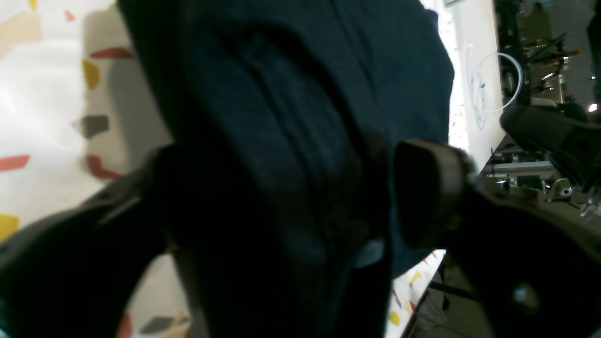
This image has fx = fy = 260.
At what distance from the camera does pixel (62, 27) appear? A rough figure will do. Tell me briefly.
Somewhere near 3 inches.
What is the distance between the camera and pixel (31, 171)? A rough figure will do. Answer in a sentence.
Pixel (31, 171) sits about 3 inches away.
What's the depth to pixel (32, 141)? A rough figure will do. Answer in a sentence.
I'd estimate 3 inches.
what is distance of pixel (28, 138) to the camera
A rough figure will do. Tell me briefly.
Roughly 3 inches from the viewpoint.
In the actual world, pixel (31, 171) is how far from pixel (36, 79)? A rough figure will do. Tell me briefly.
roughly 1 inch
how far away is pixel (50, 96) from the camera in this shot
A rough figure will do. Answer in a sentence.
I'd say 3 inches.
